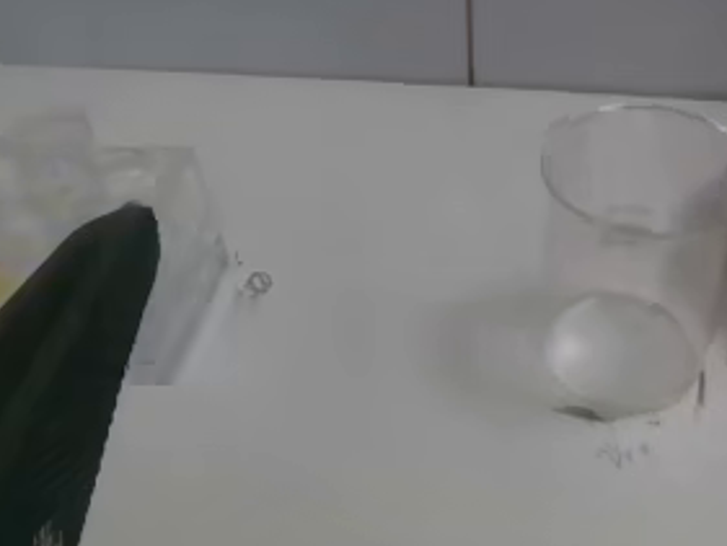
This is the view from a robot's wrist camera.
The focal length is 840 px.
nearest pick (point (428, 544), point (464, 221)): point (428, 544)
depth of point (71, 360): 0.093m
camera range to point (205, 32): 0.557m
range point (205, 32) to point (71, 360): 0.499m
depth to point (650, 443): 0.337m
